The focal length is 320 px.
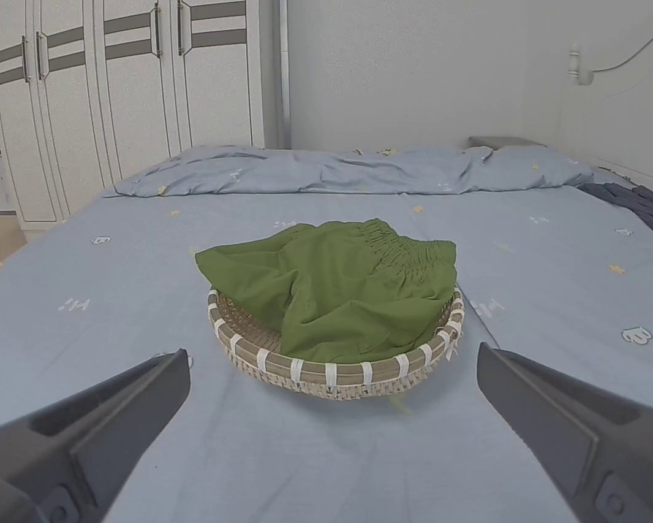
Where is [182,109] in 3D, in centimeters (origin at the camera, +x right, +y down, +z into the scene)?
(-64.9, -64.7, 122.3)

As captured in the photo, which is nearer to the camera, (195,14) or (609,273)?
(609,273)

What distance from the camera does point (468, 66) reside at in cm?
157.5

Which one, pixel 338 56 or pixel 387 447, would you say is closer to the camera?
pixel 387 447

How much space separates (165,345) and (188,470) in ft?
0.553

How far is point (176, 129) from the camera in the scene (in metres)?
1.267

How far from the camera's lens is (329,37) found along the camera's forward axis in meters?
1.491

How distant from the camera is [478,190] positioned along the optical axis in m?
0.874

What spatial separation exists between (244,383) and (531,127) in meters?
2.149

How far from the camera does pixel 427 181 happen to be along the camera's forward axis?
87.3 centimetres

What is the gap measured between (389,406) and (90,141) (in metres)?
1.703

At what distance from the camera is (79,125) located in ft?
4.004

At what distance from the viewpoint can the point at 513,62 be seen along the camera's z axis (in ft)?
5.100

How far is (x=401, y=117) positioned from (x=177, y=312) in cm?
173.4

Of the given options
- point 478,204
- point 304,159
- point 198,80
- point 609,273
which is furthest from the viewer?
point 198,80

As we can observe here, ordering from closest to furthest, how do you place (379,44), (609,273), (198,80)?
(609,273) → (198,80) → (379,44)

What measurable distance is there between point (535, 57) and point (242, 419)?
2.223 m

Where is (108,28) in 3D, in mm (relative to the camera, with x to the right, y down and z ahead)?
(-1007, -987, 1002)

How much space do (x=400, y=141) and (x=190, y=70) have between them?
125.2cm

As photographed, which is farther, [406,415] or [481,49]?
[481,49]

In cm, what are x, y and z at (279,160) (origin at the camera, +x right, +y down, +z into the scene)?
(-14.7, -30.4, 92.8)

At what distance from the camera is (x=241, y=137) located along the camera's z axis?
4.288 ft

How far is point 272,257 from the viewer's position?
405 millimetres
